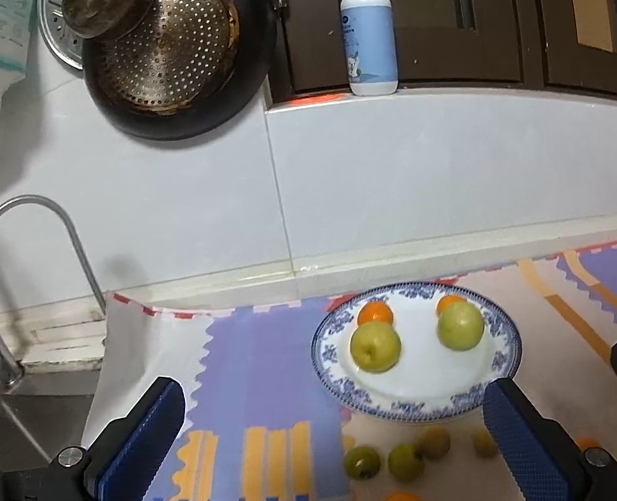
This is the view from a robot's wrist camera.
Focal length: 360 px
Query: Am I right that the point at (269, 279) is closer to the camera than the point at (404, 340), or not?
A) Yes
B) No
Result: B
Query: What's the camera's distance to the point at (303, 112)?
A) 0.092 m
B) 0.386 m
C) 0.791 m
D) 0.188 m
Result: B
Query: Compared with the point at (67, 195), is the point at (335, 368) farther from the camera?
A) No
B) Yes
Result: A
